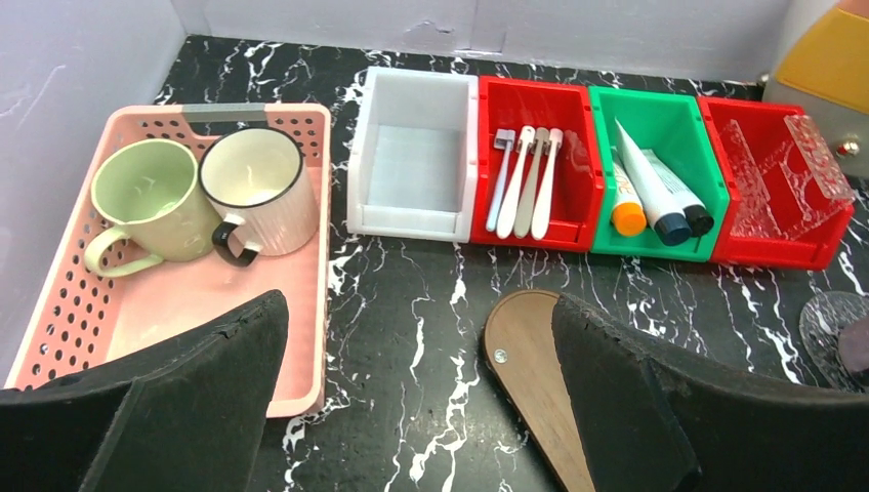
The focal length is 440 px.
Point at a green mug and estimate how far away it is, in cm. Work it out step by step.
Position in the image: (149, 199)
Edge pixels: (130, 145), (158, 263)
Apparent size = √((158 - 130)² + (263 - 145)²) = 121 px
True size ≈ 10.8 cm
Depth = focal length · true size / apparent size = 440 · 10.8 / 121 = 39.3 cm
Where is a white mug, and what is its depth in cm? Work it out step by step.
Position in the image: (254, 181)
Edge pixels: (237, 132), (274, 255)
Apparent size = √((274 - 237)² + (255 - 132)²) = 128 px
True size ≈ 11.7 cm
Depth = focal length · true size / apparent size = 440 · 11.7 / 128 = 40.2 cm
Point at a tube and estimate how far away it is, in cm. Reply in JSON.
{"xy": [665, 214], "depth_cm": 40.8}
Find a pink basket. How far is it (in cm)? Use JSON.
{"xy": [100, 317], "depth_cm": 38.2}
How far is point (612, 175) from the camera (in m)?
0.420
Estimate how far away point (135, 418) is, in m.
0.070
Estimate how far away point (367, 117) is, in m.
0.448
